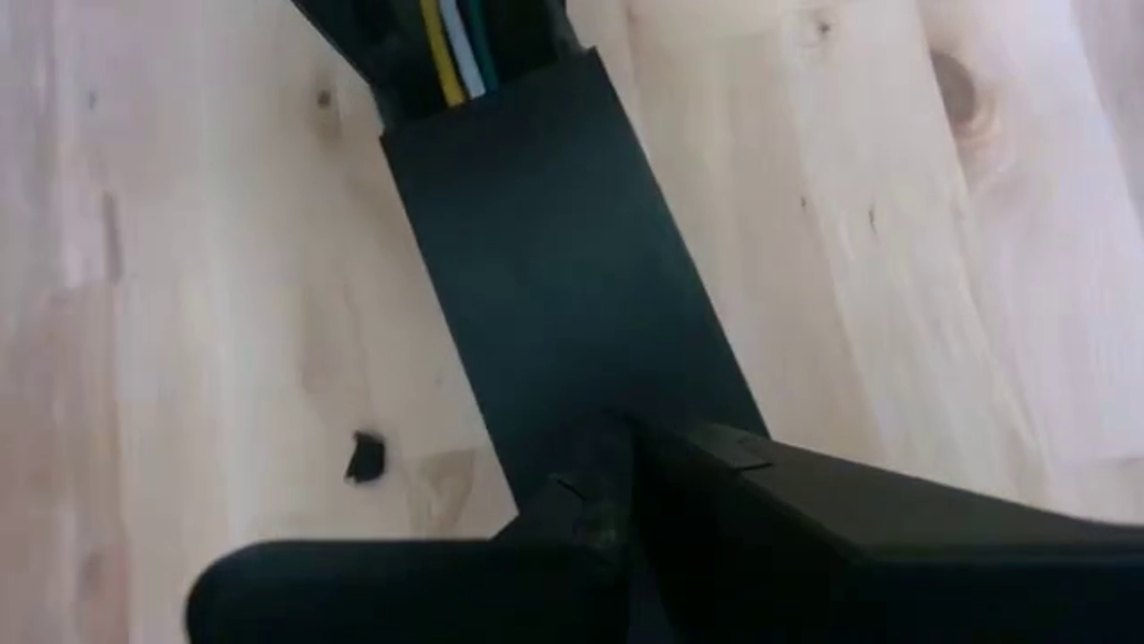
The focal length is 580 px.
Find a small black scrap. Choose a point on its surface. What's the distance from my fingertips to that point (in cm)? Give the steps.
Where the fingertips would meet: at (632, 423), depth ≈ 10.9 cm
Small black scrap: at (367, 455), depth ≈ 15.6 cm
Forward = object depth - fingertip depth = 15.6 - 10.9 = 4.7 cm
Right of the fingertips ≈ -6.7 cm
Down from the fingertips ≈ 1.7 cm
Straight-line distance = √(forward² + right² + down²) = √(4.7² + (-6.7)² + 1.7²) = 8.4 cm
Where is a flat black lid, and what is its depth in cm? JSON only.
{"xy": [538, 253], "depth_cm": 11.5}
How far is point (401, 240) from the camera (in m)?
0.169
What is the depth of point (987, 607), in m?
0.037
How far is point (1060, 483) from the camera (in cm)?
15.3
